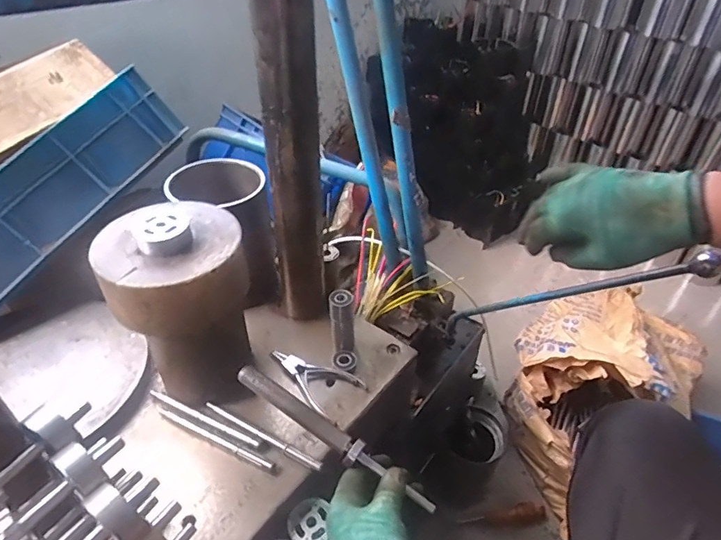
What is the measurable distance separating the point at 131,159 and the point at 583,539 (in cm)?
77.5

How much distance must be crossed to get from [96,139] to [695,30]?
1.432 metres

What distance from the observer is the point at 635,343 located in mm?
1014

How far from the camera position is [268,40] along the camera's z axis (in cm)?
49.8

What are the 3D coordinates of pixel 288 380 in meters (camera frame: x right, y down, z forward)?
(-0.094, 0.145, 0.649)

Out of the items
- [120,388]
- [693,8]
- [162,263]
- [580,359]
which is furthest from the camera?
[693,8]

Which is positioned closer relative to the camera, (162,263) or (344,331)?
(162,263)

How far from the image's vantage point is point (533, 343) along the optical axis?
1.052m

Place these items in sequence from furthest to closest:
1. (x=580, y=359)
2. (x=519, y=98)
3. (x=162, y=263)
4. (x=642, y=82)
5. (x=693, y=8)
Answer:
(x=519, y=98) > (x=642, y=82) > (x=693, y=8) > (x=580, y=359) > (x=162, y=263)

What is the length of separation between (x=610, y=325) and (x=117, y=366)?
0.969 m

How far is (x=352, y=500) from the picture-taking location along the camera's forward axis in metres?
0.481

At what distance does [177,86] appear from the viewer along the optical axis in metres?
1.165

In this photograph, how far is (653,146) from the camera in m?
1.410

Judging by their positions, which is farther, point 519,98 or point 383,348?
point 519,98

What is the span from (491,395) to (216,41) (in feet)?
3.341

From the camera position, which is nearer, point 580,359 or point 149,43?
point 580,359

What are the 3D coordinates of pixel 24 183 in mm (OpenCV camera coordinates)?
(-439, -113, 661)

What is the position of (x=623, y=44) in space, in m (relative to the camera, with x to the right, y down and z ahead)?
(0.725, -0.623, 1.338)

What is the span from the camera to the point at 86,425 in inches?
22.48

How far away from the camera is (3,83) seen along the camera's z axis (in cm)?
67.7

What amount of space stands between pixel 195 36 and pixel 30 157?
1.873 ft

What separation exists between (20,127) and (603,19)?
4.794 feet

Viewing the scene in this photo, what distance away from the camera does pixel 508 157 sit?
1706 mm
